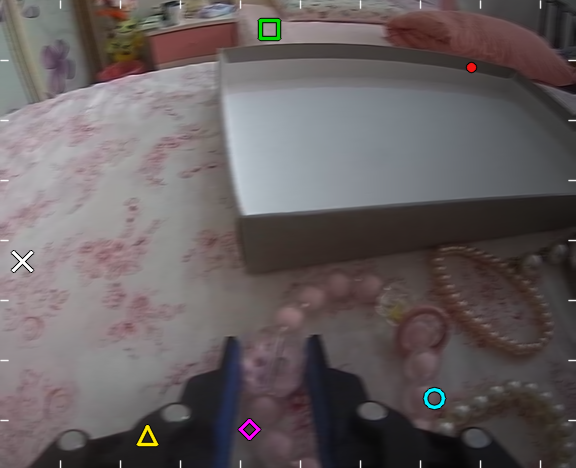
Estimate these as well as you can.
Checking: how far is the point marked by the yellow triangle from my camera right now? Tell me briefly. About 6 cm from the camera.
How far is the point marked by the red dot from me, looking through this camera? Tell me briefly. I'd estimate 30 cm.
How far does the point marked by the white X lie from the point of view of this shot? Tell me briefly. Roughly 15 cm.
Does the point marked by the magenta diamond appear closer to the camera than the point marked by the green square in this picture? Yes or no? Yes
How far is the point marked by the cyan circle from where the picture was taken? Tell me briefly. About 11 cm.
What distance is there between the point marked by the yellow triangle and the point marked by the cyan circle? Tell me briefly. That's roughly 10 cm.
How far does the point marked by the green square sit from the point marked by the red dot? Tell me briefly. I'd say 135 cm.
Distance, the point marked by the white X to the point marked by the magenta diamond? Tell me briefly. I get 16 cm.
